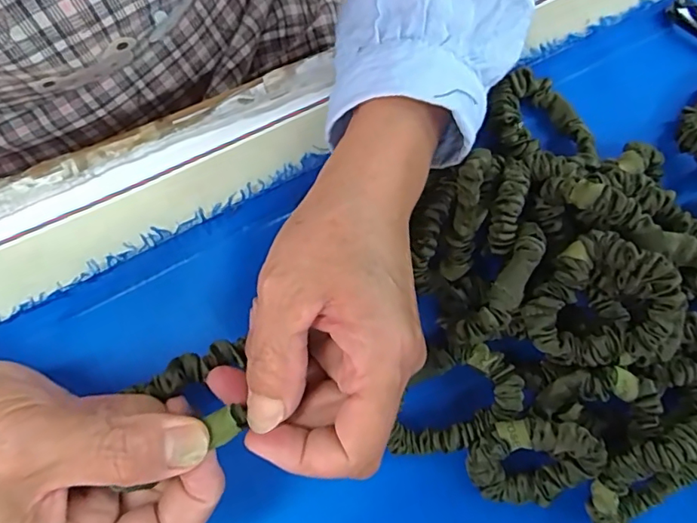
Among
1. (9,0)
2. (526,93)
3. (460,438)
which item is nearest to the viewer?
(9,0)

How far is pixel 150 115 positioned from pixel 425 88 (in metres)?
0.220

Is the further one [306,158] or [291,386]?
[306,158]

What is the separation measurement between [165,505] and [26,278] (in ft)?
0.481

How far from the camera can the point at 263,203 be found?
29.4 centimetres

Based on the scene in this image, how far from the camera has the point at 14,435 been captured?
18.3 centimetres

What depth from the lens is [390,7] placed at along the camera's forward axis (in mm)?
254

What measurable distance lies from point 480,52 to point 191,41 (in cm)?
19.8

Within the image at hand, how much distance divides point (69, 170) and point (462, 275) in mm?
222

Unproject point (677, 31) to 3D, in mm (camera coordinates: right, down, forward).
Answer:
(201, -140, 319)

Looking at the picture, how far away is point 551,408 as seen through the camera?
264 millimetres

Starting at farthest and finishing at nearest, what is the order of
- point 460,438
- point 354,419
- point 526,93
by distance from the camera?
point 526,93 > point 460,438 > point 354,419

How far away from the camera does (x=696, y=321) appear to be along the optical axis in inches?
10.51

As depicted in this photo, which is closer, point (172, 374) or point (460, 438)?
point (172, 374)

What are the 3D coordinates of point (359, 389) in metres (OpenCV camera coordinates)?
(0.004, 0.047, 0.194)

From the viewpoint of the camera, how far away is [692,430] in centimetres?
24.2

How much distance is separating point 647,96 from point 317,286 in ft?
0.839

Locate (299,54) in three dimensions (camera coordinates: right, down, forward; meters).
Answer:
(-0.035, -0.148, 0.383)

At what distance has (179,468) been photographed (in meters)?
0.200

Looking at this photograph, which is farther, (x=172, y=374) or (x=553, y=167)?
(x=553, y=167)

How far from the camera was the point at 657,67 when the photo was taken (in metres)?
0.324

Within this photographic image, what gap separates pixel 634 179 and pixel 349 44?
0.528 ft

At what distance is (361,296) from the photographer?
197 millimetres
